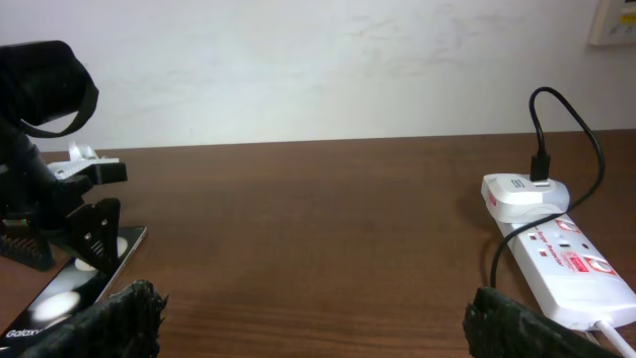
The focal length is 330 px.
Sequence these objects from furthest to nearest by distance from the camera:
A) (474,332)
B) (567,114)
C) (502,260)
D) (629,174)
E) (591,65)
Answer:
(567,114)
(591,65)
(629,174)
(502,260)
(474,332)

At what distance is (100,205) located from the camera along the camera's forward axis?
32.1 centimetres

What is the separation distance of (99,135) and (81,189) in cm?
43.6

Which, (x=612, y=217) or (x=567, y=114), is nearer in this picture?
(x=612, y=217)

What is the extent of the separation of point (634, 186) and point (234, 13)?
0.616 metres

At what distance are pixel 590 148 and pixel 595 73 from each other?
0.121 m

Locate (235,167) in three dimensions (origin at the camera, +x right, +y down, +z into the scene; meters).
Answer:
(-0.140, -0.019, 0.560)

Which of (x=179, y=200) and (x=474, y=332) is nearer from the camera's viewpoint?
(x=474, y=332)

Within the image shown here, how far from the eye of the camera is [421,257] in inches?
13.32

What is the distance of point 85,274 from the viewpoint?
35.8 centimetres

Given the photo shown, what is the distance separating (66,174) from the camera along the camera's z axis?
334mm

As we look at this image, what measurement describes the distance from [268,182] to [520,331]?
17.81 inches

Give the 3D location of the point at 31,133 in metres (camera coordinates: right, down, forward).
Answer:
(-0.270, -0.043, 0.307)

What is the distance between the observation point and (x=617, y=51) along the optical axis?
19.62 inches

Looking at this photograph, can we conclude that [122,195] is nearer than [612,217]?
No

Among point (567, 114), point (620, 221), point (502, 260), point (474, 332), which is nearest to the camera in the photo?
point (474, 332)

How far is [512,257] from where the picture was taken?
1.071ft

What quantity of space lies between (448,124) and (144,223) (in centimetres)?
51.3

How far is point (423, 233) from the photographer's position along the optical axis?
1.213 ft

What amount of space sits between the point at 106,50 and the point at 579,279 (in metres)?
0.747

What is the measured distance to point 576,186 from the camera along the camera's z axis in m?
0.425

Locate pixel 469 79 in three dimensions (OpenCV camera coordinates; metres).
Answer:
(0.250, -0.164, 0.543)

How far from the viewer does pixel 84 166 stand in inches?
13.97
